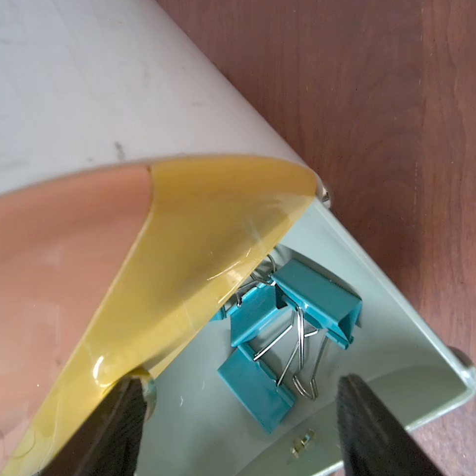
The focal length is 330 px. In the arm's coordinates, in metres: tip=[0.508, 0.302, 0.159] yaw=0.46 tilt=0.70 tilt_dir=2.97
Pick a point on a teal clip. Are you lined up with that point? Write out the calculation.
Teal clip: at (327, 303)
Spot straight below the gripper: (360, 292)
Offset right in the image ~ -0.015 m
Offset up in the image ~ -0.006 m
Image right, in the arm's axes = (cos(yaw), sin(yaw)) = (cos(0.46), sin(0.46)) = (0.896, 0.444)
Image up, in the arm's axes = (-sin(yaw), cos(yaw)) = (-0.444, 0.896)
Move = offset right * image right + offset up * image up = -0.015 * (0.896, 0.444) + (-0.006) * (-0.444, 0.896) = (-0.011, -0.012) m
Goal = tip + move = (0.508, 0.302) + (-0.011, -0.012) = (0.497, 0.290) m
Distance to move = sqrt((-0.011)**2 + (-0.012)**2) = 0.016 m
Lined up (within 0.02 m)? 0.016 < 0.02, so yes
